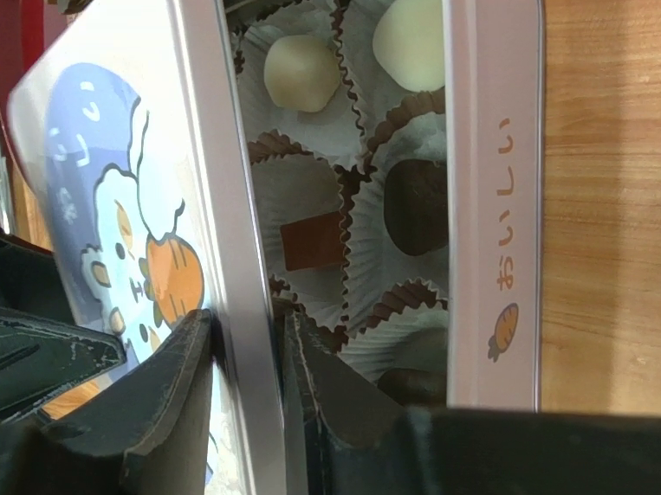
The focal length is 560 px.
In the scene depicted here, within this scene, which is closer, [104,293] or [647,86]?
[647,86]

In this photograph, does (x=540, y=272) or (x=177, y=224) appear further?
(x=540, y=272)

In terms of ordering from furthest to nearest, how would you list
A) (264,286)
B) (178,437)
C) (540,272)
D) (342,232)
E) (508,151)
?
(342,232)
(540,272)
(508,151)
(264,286)
(178,437)

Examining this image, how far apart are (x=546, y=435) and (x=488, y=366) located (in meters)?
0.144

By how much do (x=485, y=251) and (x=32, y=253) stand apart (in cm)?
22.4

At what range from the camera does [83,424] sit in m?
0.070

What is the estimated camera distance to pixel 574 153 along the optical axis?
19.0 cm

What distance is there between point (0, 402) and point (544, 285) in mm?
212

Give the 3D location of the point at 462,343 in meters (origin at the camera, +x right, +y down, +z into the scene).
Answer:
(0.035, 0.026, 0.160)

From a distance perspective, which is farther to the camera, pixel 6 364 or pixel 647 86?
pixel 6 364

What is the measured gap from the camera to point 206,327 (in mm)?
124

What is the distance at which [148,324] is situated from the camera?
191 mm

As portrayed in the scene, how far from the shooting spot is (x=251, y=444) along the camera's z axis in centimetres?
14.3

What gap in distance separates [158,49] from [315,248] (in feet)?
0.394

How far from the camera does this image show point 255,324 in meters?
0.138

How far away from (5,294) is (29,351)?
0.274ft

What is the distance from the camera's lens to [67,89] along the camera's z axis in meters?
0.192

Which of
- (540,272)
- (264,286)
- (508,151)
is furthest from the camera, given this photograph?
(540,272)

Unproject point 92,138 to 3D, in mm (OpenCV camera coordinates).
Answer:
(-83, -38, 186)

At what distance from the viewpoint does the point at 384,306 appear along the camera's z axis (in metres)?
0.209

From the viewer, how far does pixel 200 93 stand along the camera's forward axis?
0.417ft

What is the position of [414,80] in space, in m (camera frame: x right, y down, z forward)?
(0.027, -0.056, 0.195)
